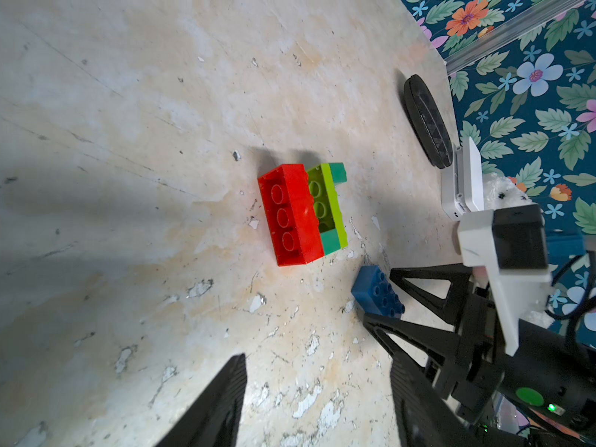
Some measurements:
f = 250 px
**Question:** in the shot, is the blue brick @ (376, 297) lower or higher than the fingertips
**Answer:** Higher

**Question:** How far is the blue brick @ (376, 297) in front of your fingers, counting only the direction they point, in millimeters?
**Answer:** Roughly 117 mm

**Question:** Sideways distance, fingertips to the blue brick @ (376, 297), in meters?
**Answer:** Right by 0.049 m

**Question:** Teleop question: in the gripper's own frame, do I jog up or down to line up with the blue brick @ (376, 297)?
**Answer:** Down

